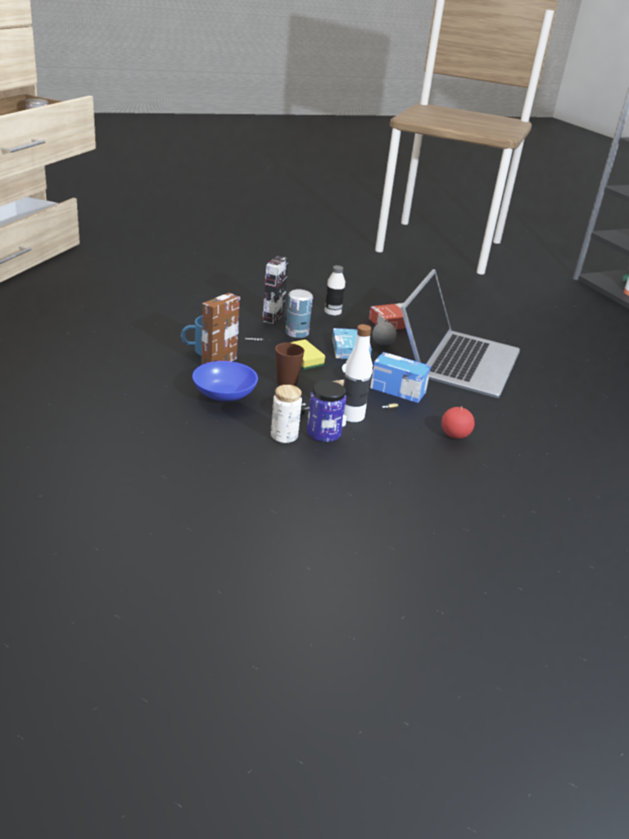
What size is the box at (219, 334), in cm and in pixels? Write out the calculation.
Physical size ≈ 16.7 cm
Opposite edges: (219, 361), (221, 296)
Size in the image = √((221 - 219)² + (361 - 296)²) = 65 px
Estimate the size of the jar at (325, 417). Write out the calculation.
Physical size ≈ 13.5 cm
Opposite edges: (323, 441), (330, 381)
Size in the image = √((330 - 323)² + (441 - 381)²) = 60 px
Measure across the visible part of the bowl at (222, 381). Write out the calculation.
Physical size ≈ 15.0 cm
Opposite edges: (194, 381), (256, 381)
Size in the image = 256 - 194 = 62 px
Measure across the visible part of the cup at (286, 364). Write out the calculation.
Physical size ≈ 6.2 cm
Opposite edges: (276, 364), (301, 364)
Size in the image = 301 - 276 = 25 px
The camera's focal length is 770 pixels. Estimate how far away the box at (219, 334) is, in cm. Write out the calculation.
Depth = focal length · physical size / size in the image = 770 · 16.7 / 65 = 197.8 cm
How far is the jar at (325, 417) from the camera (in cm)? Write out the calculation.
Depth = focal length · physical size / size in the image = 770 · 13.5 / 60 = 173.2 cm
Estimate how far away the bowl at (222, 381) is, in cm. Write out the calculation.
Depth = focal length · physical size / size in the image = 770 · 15.0 / 62 = 186.3 cm
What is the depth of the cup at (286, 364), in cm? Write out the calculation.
Depth = focal length · physical size / size in the image = 770 · 6.2 / 25 = 191.0 cm
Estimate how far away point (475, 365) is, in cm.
210.2
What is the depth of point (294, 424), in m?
1.690
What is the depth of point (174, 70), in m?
4.380
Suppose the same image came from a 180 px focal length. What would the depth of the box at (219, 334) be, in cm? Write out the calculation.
Depth = focal length · physical size / size in the image = 180 · 16.7 / 65 = 46.2 cm
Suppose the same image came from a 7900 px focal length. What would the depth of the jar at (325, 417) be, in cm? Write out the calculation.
Depth = focal length · physical size / size in the image = 7900 · 13.5 / 60 = 1777.5 cm
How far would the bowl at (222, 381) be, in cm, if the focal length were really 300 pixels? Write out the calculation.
Depth = focal length · physical size / size in the image = 300 · 15.0 / 62 = 72.6 cm
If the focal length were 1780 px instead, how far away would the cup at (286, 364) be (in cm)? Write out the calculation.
Depth = focal length · physical size / size in the image = 1780 · 6.2 / 25 = 441.4 cm
